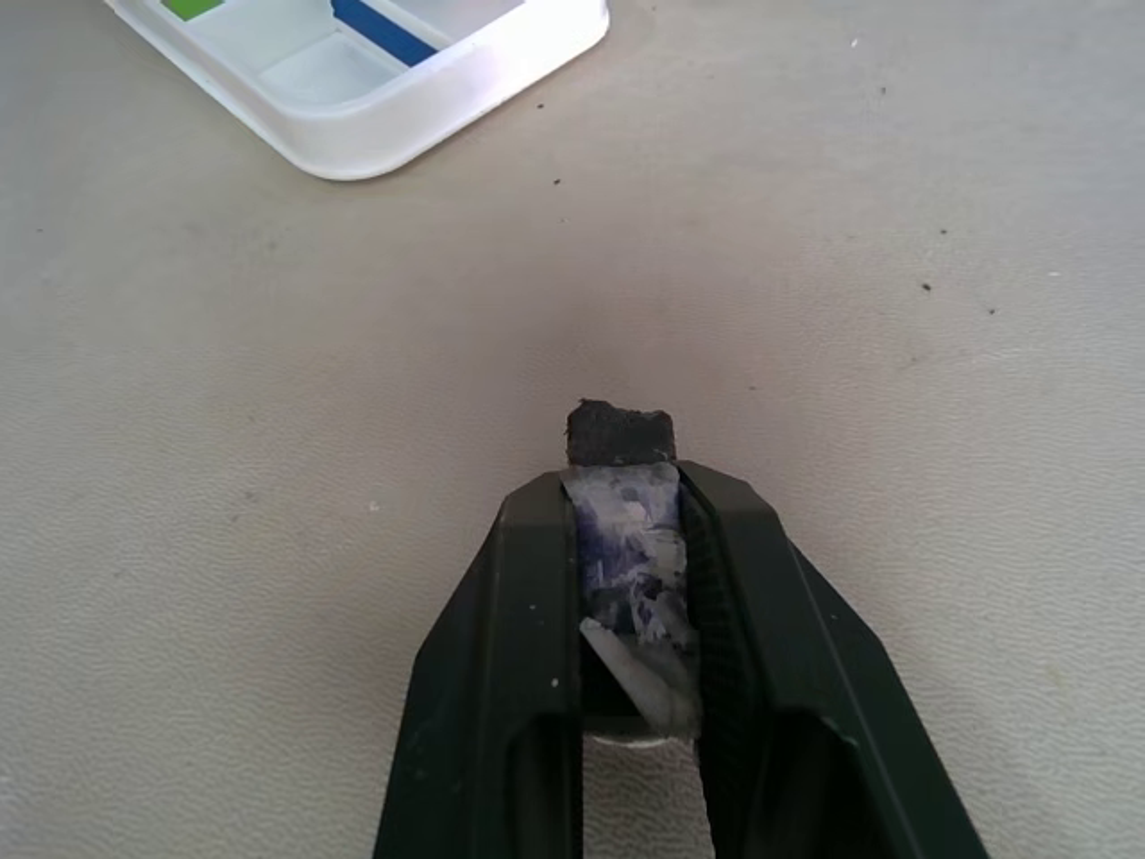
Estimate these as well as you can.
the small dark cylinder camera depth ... 4 inches
